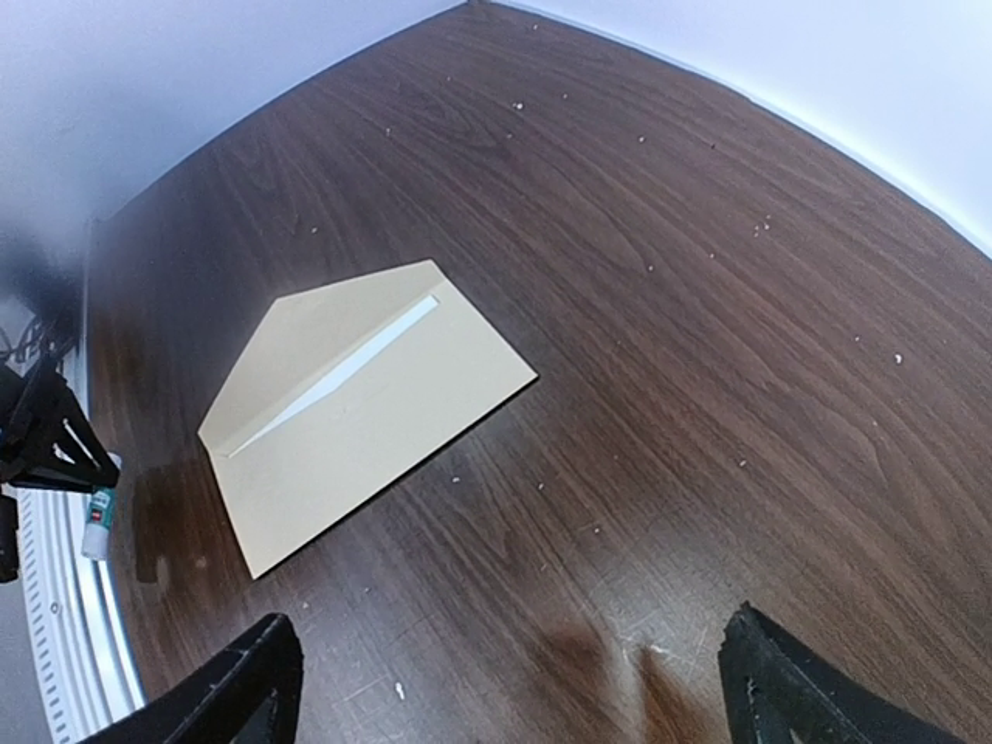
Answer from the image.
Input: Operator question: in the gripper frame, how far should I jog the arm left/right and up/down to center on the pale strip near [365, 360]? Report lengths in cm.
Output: left by 9.8; down by 4.9
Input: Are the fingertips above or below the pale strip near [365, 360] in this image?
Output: below
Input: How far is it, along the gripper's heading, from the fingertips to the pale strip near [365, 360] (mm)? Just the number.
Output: 263
